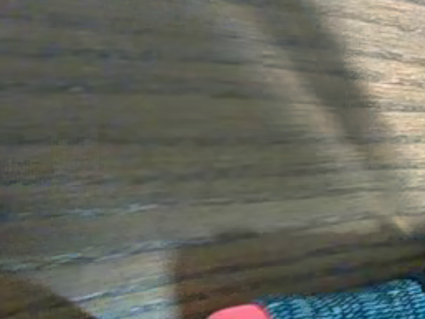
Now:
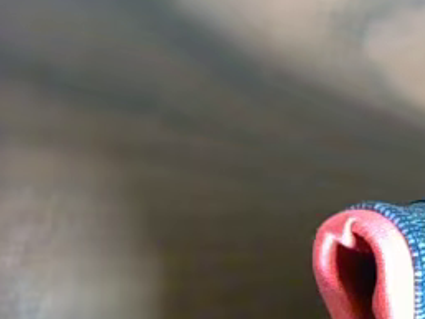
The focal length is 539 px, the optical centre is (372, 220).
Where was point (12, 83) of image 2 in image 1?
out of view
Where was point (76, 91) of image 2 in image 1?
out of view
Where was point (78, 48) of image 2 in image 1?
out of view
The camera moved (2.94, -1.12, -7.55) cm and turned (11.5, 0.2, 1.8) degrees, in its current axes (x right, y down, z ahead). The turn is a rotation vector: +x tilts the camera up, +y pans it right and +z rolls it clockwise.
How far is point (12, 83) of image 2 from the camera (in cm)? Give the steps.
Same point in image 1: out of view, so can't triangulate
Depth ~ 14.1 cm
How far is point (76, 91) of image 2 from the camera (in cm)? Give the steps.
Same point in image 1: out of view, so can't triangulate
Depth ~ 15.2 cm
